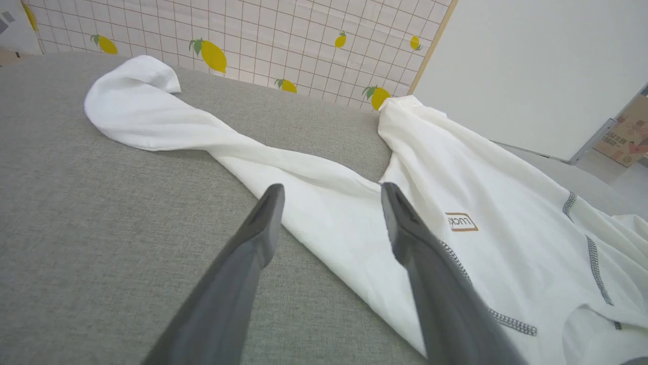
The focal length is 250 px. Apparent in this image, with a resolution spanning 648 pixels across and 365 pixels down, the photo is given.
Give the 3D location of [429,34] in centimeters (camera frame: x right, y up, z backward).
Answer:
(33.6, 43.8, -76.7)

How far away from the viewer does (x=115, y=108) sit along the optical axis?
214 millimetres

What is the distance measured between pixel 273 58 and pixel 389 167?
0.699 m

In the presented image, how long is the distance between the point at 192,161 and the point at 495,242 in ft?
0.922

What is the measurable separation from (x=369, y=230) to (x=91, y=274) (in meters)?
0.180

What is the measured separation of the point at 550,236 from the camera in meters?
0.250

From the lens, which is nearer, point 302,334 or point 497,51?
point 302,334

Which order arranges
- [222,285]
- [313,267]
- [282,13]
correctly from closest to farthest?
[222,285]
[313,267]
[282,13]

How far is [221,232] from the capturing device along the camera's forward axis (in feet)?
0.549

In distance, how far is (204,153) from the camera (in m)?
0.218

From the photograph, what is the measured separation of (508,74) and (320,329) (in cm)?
128.2

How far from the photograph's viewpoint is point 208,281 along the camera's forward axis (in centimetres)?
6.4

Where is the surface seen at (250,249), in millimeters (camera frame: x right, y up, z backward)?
(-22, -23, -73)

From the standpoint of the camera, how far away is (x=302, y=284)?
0.513ft

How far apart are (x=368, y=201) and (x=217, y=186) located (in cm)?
12.8

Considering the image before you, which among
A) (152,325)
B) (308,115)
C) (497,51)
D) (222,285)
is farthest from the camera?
(497,51)

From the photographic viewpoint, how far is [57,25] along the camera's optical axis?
2.373 ft

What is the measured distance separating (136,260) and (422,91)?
3.727ft

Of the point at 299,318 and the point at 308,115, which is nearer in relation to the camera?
the point at 299,318

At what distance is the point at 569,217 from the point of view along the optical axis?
28.6 centimetres

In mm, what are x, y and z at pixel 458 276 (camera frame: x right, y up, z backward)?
(35, -27, -63)

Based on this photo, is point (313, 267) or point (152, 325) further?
point (313, 267)

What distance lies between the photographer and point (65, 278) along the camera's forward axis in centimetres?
12.6
